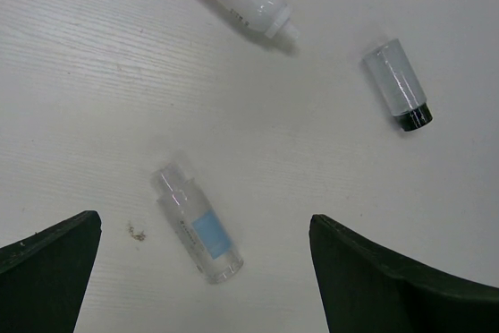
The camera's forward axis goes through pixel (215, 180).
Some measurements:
> Give the position of the black-capped vial in the camera frame (x right, y down, z forward), in millimetres.
(180, -95, 345)
